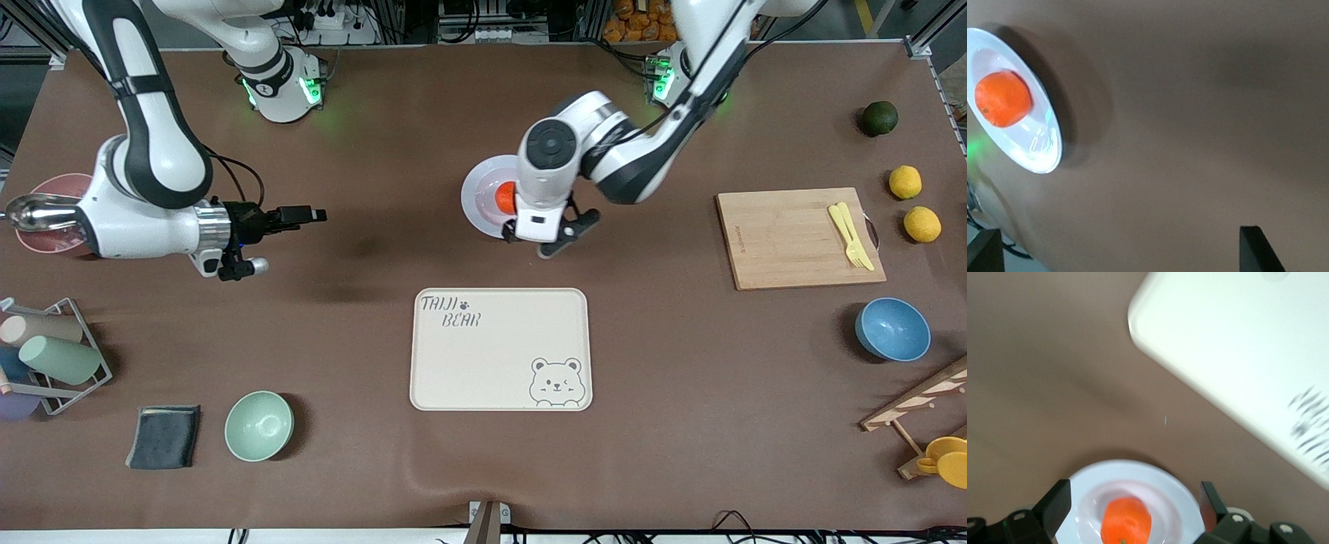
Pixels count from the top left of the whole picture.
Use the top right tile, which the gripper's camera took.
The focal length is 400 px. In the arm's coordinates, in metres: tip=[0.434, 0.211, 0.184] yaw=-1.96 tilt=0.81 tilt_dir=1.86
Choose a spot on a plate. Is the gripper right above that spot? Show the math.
Plate: at (1038, 141)
Where the gripper would land: (1294, 57)
Error right in the image ≈ -0.308 m
Error up in the image ≈ -0.229 m
Image right, in the arm's axes = (cos(yaw), sin(yaw)) = (cos(-1.96), sin(-1.96)) = (-0.379, -0.925)
Image up, in the arm's axes = (-sin(yaw), cos(yaw)) = (0.925, -0.379)
Move = error right × image right + error up × image up = -0.308 × (-0.379, -0.925) + (-0.229) × (0.925, -0.379) = (-0.095, 0.372) m
New position = tip + move = (0.434, 0.211) + (-0.095, 0.372) = (0.339, 0.583) m
Length of the move = √((-0.095)² + 0.372²) = 0.384 m
Lined up (within 0.02 m)? 0.384 ≥ 0.02, so no
